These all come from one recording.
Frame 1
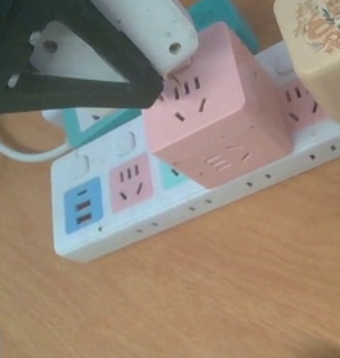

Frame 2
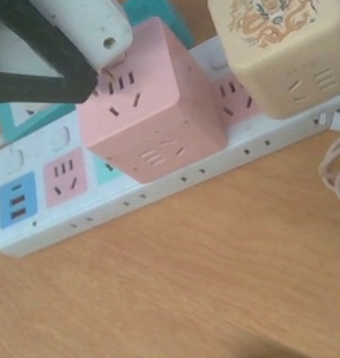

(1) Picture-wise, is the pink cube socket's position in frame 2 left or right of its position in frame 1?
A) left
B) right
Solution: A
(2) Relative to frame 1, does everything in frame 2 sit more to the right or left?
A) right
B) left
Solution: B
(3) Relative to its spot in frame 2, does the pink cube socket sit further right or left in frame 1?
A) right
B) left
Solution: A
